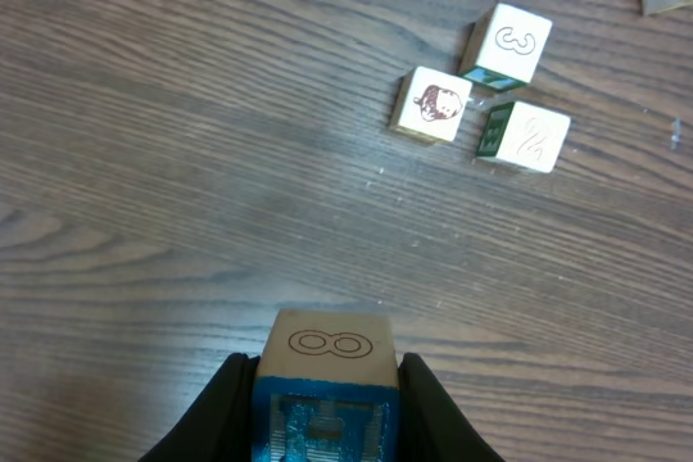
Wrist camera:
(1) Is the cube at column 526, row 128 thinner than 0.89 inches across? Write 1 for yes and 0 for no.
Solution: 0
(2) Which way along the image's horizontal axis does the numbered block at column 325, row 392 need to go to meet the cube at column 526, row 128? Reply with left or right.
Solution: right
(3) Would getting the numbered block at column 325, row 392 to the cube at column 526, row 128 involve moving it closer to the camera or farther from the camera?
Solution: farther
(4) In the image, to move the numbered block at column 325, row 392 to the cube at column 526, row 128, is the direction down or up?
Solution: up
